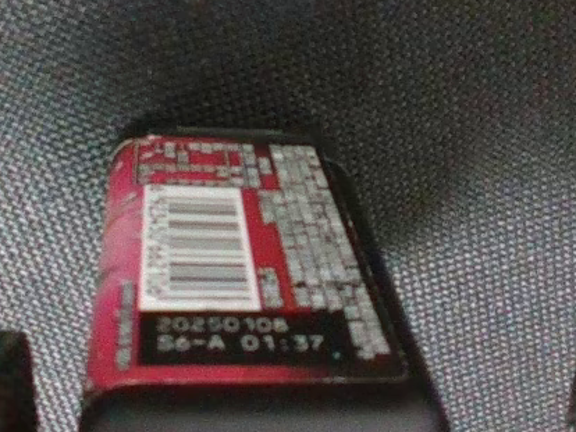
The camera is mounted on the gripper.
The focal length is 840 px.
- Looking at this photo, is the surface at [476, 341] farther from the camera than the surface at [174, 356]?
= yes
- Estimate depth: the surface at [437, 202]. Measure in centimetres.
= 17.5
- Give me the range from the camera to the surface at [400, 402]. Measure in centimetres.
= 9.7
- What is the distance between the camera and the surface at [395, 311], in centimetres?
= 11.3
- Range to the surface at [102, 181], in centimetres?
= 16.2
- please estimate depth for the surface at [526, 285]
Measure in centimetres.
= 18.9
